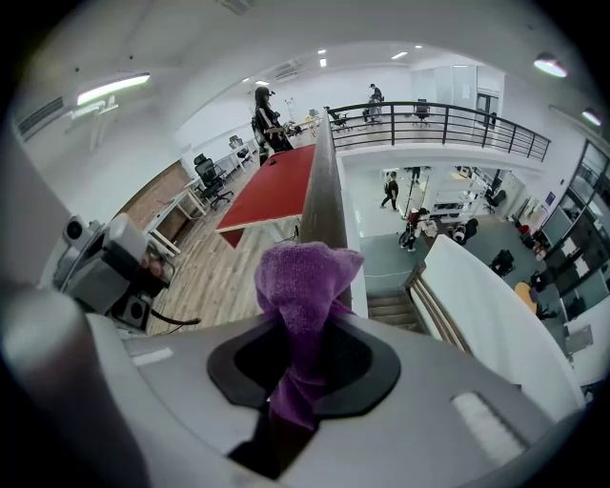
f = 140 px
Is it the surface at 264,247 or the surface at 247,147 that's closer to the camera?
the surface at 264,247
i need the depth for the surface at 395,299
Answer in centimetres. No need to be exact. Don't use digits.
two hundred eighty-seven centimetres
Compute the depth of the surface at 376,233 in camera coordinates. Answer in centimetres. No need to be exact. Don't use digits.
four hundred fifty-three centimetres
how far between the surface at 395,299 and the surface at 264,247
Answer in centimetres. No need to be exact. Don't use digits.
three hundred six centimetres
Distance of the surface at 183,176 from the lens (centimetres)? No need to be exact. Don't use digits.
three hundred seven centimetres
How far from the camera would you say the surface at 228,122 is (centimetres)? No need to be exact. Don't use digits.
four hundred fifteen centimetres
